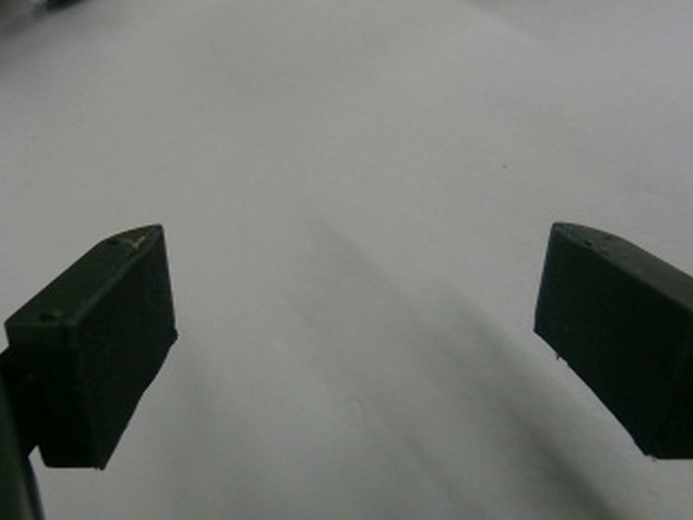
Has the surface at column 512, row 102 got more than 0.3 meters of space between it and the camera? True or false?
false
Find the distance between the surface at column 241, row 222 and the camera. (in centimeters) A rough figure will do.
16 centimeters
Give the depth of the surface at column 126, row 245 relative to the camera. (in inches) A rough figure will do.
3 inches
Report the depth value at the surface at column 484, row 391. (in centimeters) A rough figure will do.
12 centimeters
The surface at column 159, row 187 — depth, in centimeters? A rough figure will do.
18 centimeters
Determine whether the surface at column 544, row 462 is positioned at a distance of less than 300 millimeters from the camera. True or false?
true
